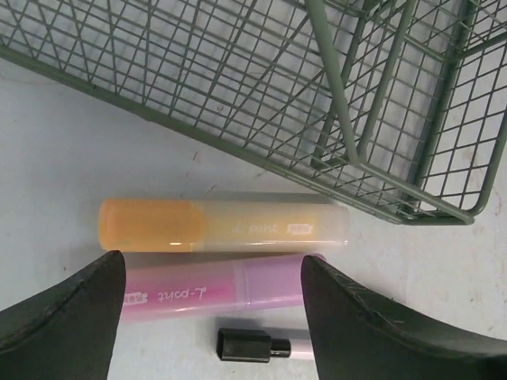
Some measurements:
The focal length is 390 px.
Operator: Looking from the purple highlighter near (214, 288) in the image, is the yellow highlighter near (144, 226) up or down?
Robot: Up
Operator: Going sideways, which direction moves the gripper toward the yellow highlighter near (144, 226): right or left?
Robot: Left
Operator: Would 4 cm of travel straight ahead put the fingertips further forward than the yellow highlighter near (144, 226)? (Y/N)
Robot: Y
